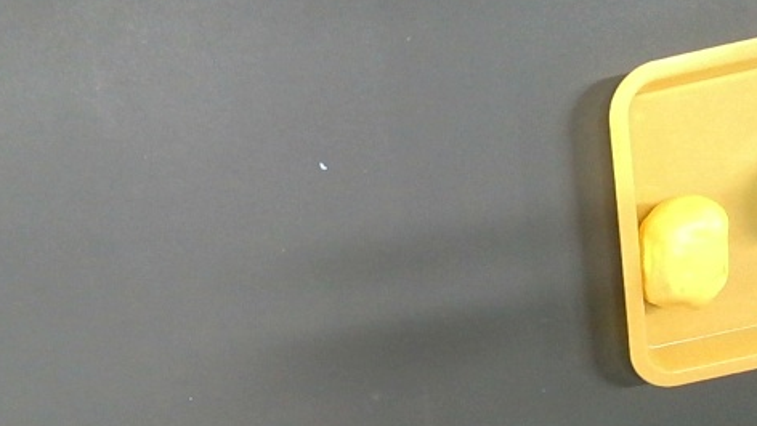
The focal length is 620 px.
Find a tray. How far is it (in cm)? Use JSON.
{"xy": [708, 120], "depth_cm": 48.6}
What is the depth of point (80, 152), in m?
0.478
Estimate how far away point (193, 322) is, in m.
0.513
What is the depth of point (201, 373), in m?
0.525
